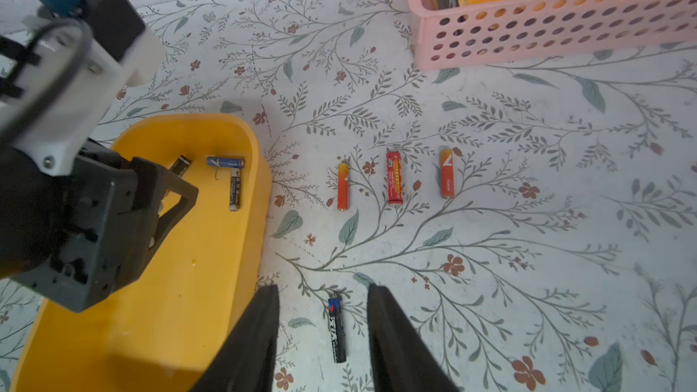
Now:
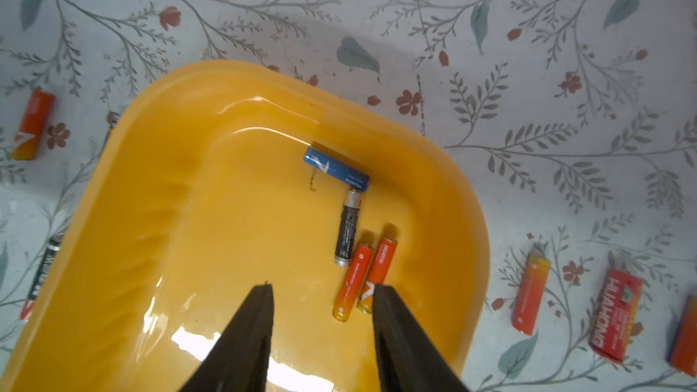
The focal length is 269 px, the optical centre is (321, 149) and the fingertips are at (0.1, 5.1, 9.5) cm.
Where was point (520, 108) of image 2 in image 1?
[317, 97]
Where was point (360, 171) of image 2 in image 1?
[235, 158]
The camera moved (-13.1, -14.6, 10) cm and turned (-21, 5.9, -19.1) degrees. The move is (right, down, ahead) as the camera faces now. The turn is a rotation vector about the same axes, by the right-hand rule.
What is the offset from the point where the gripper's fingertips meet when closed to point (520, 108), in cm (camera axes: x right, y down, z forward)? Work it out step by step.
In image 1: (317, 97)
Lens distortion: small
Without the rotation = (317, 97) rotated by (21, -5.9, 19.1) degrees = (325, -20)
Disparity in x = 325 - 520 = -195 px
Pixels from centre = 325 - 321 = 4 px
Depth = (focal length * move right - pixels from centre * move ahead) / disparity = (269 * (-13.1) - 4 * 10) / (-195) = (-3523.9 - 40) / (-195) = -3563.9 / (-195) = 18.3 cm
Right of the camera ≈ 13.5 cm
Down from the camera ≈ -2.6 cm
Offset = (right, down, depth) - fingertips = (13.5, -2.6, 18.3) - (0.1, 5.1, 9.5) = (13.4, -7.7, 8.8) cm
Would the fingertips close on that exact spot? no
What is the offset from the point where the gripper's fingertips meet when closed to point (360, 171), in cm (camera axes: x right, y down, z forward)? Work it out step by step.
In image 1: (235, 158)
Lens distortion: small
Without the rotation = (235, 158) rotated by (21, -5.9, 19.1) degrees = (215, 18)
Disparity in y = 18 - 171 = -153 px
Pixels from centre = 18 - 149 = -131 px
Depth = (focal length * move down - pixels from centre * move ahead) / disparity = (269 * (-14.6) - (-131) * 10) / (-153) = (-3927.4 - (-1310)) / (-153) = -2617.4 / (-153) = 17.1 cm
Right of the camera = (x - centre x) * depth / focal length = (360 - 321) * 17.1 / 269 = 2.5 cm
Down from the camera = (y - centre y) * depth / focal length = (171 - 149) * 17.1 / 269 = 1.4 cm
Offset = (right, down, depth) - fingertips = (2.5, 1.4, 17.1) - (0.1, 5.1, 9.5) = (2.4, -3.7, 7.6) cm
Would the fingertips close on that exact spot? no
